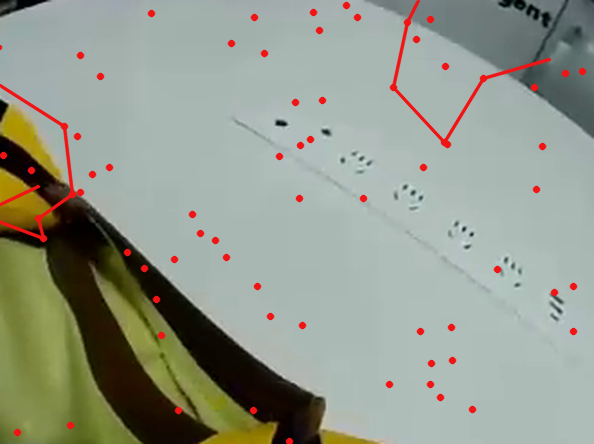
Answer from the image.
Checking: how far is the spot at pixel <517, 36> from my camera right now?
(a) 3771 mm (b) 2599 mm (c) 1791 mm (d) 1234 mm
c
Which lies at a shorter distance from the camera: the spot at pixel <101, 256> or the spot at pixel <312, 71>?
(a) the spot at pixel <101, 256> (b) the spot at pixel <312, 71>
a
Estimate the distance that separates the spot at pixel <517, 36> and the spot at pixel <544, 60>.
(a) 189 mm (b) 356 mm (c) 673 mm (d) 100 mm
c
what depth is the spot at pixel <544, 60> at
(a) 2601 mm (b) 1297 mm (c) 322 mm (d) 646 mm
b
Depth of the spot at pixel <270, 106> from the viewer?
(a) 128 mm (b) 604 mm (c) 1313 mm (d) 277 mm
d
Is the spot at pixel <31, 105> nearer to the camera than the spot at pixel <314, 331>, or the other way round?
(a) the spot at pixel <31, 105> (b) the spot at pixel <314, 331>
b
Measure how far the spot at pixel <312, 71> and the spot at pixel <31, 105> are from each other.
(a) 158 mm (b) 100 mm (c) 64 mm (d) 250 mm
d
